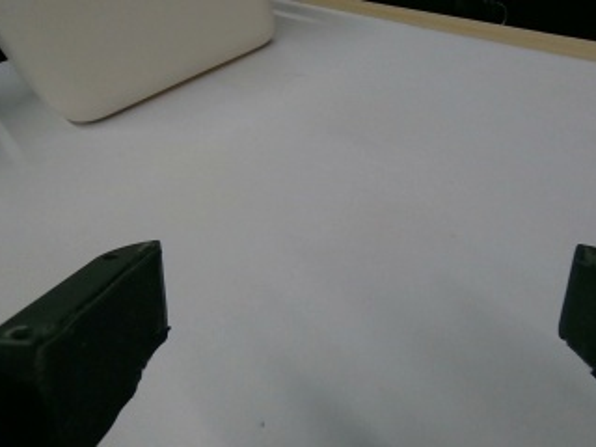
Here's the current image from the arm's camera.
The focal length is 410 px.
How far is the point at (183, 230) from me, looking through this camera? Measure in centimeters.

Its depth is about 25.2 centimeters.

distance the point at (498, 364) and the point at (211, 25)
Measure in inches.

I get 14.8 inches.

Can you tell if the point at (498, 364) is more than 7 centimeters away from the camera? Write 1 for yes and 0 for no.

1

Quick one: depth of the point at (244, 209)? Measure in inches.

The point at (244, 209) sits about 10.0 inches away.

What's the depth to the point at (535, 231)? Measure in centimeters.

Its depth is about 20.2 centimeters.

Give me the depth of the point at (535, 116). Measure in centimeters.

That's 28.1 centimeters.

